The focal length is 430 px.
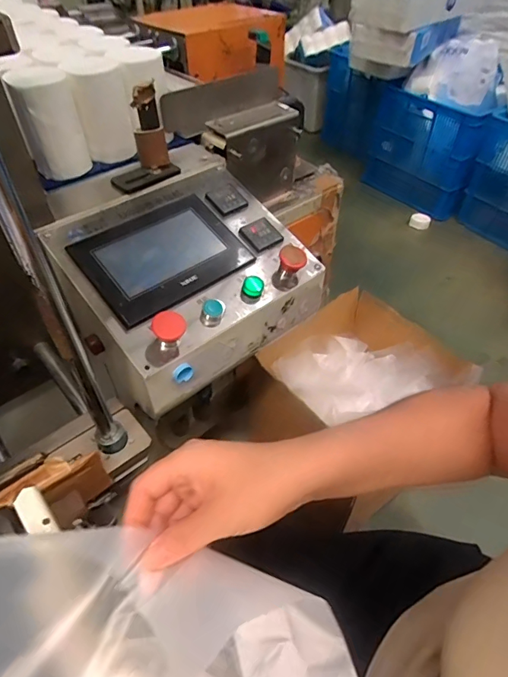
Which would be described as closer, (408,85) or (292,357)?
(292,357)

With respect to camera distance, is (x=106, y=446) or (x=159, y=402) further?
(x=159, y=402)

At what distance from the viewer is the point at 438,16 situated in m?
2.010

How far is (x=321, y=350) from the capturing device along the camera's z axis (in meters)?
1.112

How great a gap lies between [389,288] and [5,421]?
1.733m

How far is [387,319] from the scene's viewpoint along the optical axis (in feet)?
3.584

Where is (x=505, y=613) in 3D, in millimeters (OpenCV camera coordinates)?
(150, 164, 255)

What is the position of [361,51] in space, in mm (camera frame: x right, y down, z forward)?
(528, -1411, 2103)

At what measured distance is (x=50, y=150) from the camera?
0.623m

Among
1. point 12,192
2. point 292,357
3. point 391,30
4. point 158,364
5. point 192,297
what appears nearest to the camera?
point 12,192

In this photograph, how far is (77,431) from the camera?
0.541 metres

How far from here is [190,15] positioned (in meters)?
1.116

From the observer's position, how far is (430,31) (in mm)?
1998

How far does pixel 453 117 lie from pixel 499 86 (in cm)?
50.4

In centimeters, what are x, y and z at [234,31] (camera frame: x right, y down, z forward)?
(-4.6, -72.7, 101.5)

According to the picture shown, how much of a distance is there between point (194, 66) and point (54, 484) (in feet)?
3.629

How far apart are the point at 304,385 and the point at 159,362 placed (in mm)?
575

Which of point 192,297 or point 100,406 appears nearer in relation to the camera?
point 100,406

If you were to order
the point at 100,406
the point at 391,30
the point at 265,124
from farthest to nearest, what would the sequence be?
the point at 391,30
the point at 265,124
the point at 100,406

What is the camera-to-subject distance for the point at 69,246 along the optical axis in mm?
557

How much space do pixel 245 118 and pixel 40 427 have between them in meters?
0.740

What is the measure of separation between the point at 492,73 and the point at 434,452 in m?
2.478

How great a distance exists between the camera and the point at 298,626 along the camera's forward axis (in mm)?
259
